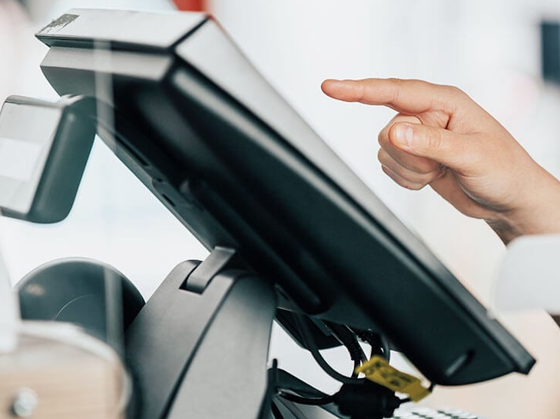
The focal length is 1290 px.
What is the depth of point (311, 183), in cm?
70.2
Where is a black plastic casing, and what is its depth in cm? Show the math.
Pixel: (269, 186)
Edges: (63, 16), (502, 374)
Span in the image = √((502 - 63)² + (374 - 16)²) = 566 px
Physical span ≈ 32.0 cm
Distance from the camera = focal length · physical span / span in the image = 1290 · 32.0 / 566 = 72.9 cm
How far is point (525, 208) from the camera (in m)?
0.905
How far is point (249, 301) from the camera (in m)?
0.746
